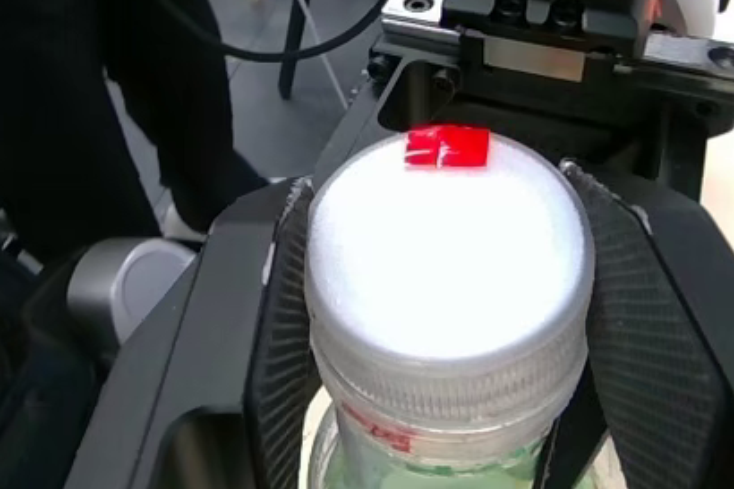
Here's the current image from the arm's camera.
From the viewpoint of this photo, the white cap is 0.079 m away.
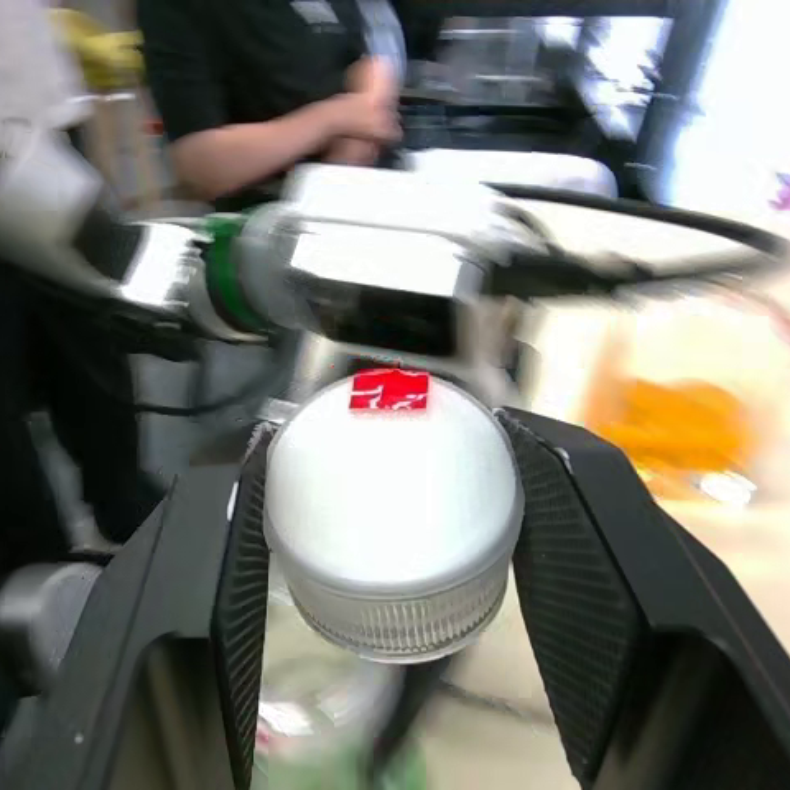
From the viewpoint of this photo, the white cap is 0.082 m away.
